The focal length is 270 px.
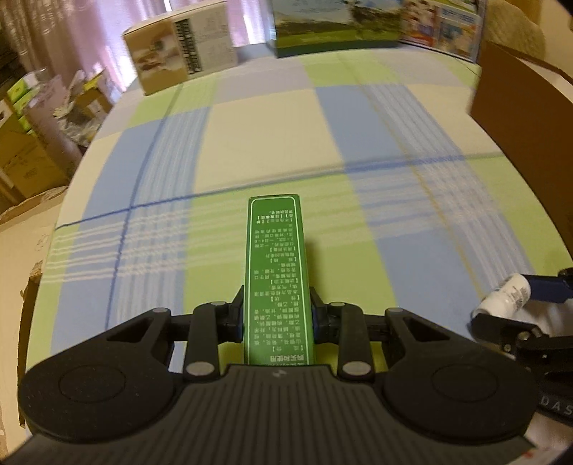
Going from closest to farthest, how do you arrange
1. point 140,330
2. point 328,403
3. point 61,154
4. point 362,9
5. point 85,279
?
1. point 328,403
2. point 140,330
3. point 85,279
4. point 362,9
5. point 61,154

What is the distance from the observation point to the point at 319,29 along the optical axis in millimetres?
384

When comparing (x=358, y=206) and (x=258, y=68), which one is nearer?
(x=358, y=206)

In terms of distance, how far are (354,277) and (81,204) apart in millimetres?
311

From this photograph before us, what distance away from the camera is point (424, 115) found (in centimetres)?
28.4

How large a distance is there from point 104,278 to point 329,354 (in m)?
0.20

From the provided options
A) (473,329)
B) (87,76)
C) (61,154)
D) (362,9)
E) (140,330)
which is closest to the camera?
(140,330)

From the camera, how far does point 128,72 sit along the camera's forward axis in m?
1.12

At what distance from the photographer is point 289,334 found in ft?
0.32

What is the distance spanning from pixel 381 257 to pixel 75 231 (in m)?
0.31

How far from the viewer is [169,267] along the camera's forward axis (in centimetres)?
20.0

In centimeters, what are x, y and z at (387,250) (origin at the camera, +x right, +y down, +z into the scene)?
(8.1, 1.7, 18.8)

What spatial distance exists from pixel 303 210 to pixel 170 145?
0.19 m

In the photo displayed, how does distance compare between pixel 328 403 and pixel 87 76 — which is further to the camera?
pixel 87 76

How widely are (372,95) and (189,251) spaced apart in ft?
1.00

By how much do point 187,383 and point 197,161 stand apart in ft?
0.82

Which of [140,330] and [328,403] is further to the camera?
[140,330]

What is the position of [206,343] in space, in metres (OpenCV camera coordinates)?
(-0.021, 0.034, 0.071)

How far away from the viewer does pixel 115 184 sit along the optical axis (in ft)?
0.89

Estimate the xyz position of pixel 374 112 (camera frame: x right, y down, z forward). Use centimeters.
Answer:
(11.7, -14.1, 29.2)

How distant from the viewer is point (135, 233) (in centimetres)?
22.5

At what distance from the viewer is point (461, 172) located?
22.5 cm

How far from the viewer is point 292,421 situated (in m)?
0.04
